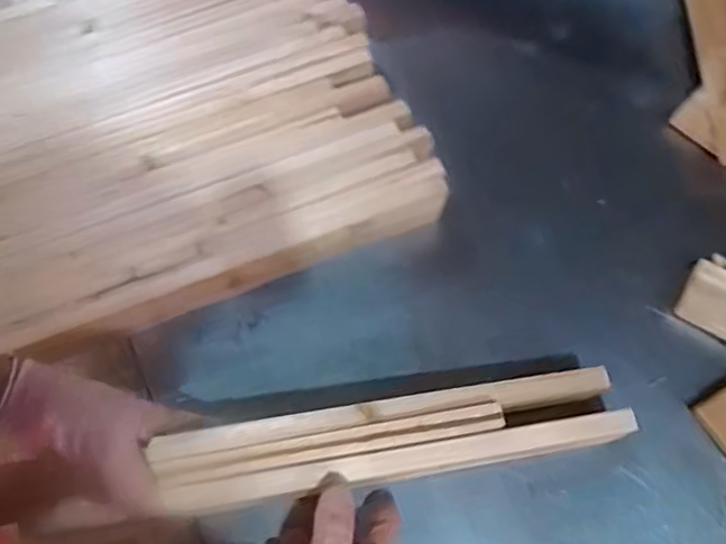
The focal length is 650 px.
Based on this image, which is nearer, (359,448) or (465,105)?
(359,448)

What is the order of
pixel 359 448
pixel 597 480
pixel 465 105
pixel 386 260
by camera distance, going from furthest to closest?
pixel 465 105, pixel 386 260, pixel 597 480, pixel 359 448

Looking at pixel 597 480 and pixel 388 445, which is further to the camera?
pixel 597 480

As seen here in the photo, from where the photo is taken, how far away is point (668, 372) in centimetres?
62.2

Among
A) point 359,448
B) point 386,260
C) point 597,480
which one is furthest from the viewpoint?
point 386,260

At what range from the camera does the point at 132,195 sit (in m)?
0.62

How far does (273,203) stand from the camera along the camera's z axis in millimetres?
623

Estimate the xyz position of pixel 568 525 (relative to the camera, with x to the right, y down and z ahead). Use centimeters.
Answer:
(17.9, 22.1, 57.2)

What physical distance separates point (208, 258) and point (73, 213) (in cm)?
14.0

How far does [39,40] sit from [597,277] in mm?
644

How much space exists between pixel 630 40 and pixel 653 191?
0.636 feet

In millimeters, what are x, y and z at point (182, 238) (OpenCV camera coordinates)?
(-169, -31, 604)

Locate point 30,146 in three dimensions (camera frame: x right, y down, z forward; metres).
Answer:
(-0.333, -0.126, 0.642)

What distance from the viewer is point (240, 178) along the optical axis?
63.0 cm

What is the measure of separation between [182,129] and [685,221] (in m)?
0.53

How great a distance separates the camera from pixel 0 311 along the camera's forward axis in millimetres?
573

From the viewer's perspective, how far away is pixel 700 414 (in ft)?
1.96

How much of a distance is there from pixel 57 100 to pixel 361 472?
19.28 inches

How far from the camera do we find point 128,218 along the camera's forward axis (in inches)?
24.16

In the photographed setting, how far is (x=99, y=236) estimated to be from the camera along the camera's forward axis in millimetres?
607

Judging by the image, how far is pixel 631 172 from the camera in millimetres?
711

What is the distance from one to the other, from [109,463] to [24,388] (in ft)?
0.28

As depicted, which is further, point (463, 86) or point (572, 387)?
point (463, 86)
